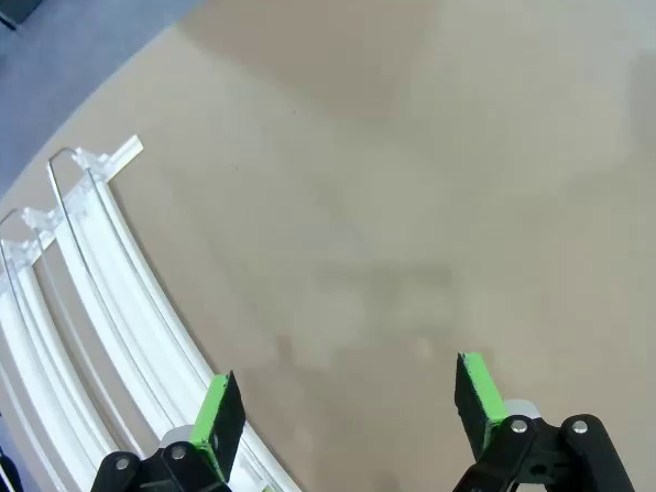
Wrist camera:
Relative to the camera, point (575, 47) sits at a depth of 24.4 centimetres.
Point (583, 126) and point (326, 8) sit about 21.5 centimetres from each other.
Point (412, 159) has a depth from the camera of 25.0 centimetres.
